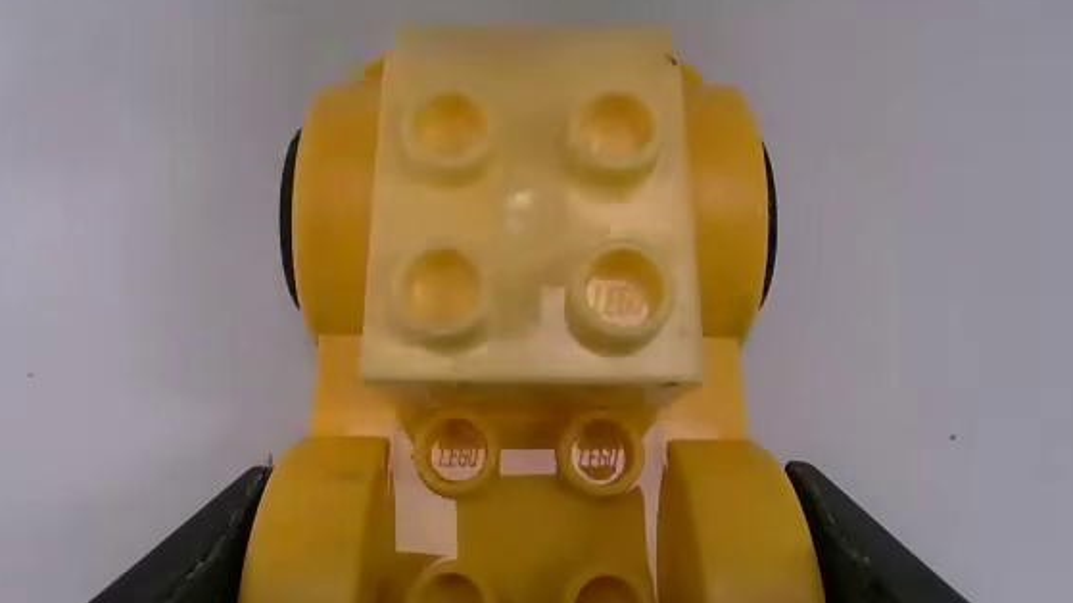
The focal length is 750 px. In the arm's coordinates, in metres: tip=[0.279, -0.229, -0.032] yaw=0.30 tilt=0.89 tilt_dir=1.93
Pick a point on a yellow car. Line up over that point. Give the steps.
Yellow car: pixel (536, 519)
Going straight down, the gripper lands at: (507, 513)
Error right in the picture ≈ 0.005 m
Error up in the picture ≈ -0.001 m
Picture right, in the arm's axes = (cos(yaw), sin(yaw)) = (cos(0.30), sin(0.30)) = (0.955, 0.296)
Picture up, in the arm's axes = (-sin(yaw), cos(yaw)) = (-0.296, 0.955)
Move = error right × picture right + error up × picture up = 0.005 × (0.955, 0.296) + (-0.001) × (-0.296, 0.955) = (0.005, 0.001) m
Target = tip + move = (0.279, -0.229) + (0.005, 0.001) = (0.284, -0.228) m
Length of the move = √(0.005² + 0.001²) = 0.005 m
Lined up to begin with (within 0.02 m)? 0.005 < 0.02, so yes
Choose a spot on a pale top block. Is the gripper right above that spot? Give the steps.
Pale top block: pixel (524, 206)
Going straight down, the gripper lands at: (507, 513)
Error right in the picture ≈ 0.004 m
Error up in the picture ≈ 0.027 m
Picture right, in the arm's axes = (cos(yaw), sin(yaw)) = (cos(0.30), sin(0.30)) = (0.955, 0.296)
Picture up, in the arm's axes = (-sin(yaw), cos(yaw)) = (-0.296, 0.955)
Move = error right × picture right + error up × picture up = 0.004 × (0.955, 0.296) + 0.027 × (-0.296, 0.955) = (-0.004, 0.027) m
Target = tip + move = (0.279, -0.229) + (-0.004, 0.027) = (0.275, -0.202) m
Length of the move = √((-0.004)² + 0.027²) = 0.027 m
Lined up (within 0.02 m)? 0.027 ≥ 0.02, so no
